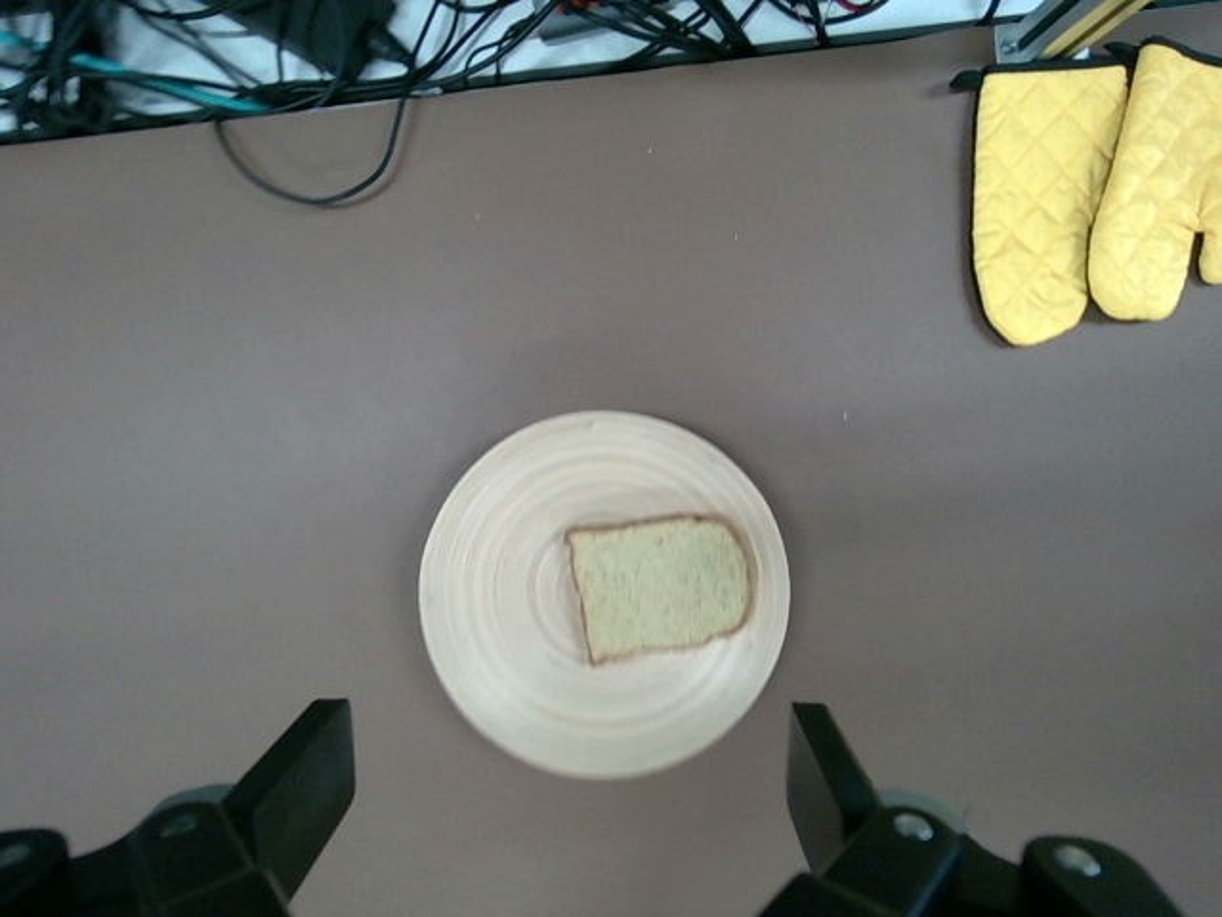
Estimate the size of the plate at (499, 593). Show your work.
Physical span ~ 30.2 cm
Edge pixels: (421, 594), (787, 594)
Span in pixels = 787 - 421 = 366 px
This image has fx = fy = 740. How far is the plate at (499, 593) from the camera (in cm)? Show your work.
Distance = focal length * physical span / span in pixels = 740 * 30.2 / 366 = 61.1 cm
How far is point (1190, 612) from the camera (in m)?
0.662
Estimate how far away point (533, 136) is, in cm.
61.9
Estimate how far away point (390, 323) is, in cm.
62.4
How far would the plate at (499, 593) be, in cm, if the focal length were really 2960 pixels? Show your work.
Distance = focal length * physical span / span in pixels = 2960 * 30.2 / 366 = 244.2 cm
